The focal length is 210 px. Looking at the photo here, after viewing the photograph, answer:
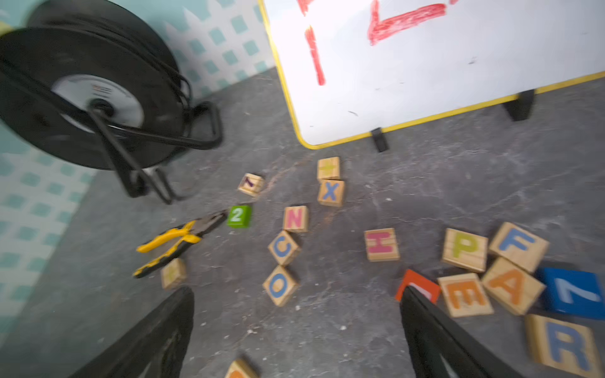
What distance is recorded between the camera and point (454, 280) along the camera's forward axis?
0.636 ft

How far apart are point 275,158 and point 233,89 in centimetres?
27.4

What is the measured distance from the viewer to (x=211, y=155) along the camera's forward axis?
17.39 inches

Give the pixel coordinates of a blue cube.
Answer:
(572, 292)

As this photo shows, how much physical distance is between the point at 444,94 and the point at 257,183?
276 millimetres

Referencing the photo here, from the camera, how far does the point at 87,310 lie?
37.3cm

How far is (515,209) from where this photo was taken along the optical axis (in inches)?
8.31

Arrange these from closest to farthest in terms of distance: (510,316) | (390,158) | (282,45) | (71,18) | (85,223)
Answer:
(510,316), (282,45), (390,158), (71,18), (85,223)

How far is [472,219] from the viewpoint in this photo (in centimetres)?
22.1

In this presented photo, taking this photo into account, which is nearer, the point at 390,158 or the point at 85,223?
the point at 390,158

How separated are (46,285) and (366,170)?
2.270ft

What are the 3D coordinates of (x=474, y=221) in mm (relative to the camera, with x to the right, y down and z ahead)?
(183, 37, 219)

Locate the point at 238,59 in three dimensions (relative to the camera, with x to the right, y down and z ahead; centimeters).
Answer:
(-15.1, -29.2, 53.6)

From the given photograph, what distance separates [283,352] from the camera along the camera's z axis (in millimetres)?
230

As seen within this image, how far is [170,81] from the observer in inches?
13.99

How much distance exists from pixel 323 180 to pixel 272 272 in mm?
133

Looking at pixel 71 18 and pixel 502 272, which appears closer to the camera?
pixel 502 272

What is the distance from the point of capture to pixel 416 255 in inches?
8.86
